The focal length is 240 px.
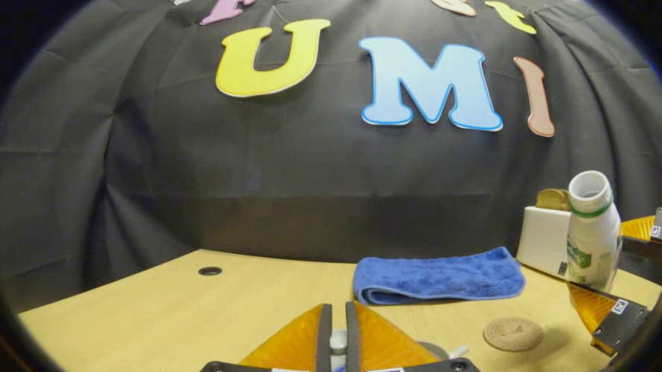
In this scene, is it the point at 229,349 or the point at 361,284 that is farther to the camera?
the point at 361,284

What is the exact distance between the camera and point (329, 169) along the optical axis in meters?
0.601

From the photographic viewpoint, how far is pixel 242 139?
0.613 meters

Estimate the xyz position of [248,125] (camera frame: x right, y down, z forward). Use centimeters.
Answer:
(-22.5, -18.8, 61.1)

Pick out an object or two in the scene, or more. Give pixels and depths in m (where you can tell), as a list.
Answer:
- round coaster (512, 334): 0.191 m
- bottle (590, 235)
- folded blue towel (439, 278): 0.388 m
- wooden table (170, 315): 0.271 m
- white toaster (542, 240): 0.389 m

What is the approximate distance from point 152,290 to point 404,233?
0.612 metres

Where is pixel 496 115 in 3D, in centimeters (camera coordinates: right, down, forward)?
(45.2, -23.3, 52.5)

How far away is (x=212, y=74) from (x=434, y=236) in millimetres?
840

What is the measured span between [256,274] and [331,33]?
793 millimetres

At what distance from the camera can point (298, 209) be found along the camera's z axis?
0.613 metres

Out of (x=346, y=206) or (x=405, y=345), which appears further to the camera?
(x=346, y=206)

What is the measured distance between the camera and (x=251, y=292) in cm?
41.8

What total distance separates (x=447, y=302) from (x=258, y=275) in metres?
0.414

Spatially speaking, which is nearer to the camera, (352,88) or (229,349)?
(229,349)

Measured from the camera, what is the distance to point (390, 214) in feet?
1.913

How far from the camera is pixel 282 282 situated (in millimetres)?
479

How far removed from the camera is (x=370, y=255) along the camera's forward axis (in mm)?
604

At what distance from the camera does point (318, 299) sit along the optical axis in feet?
1.313
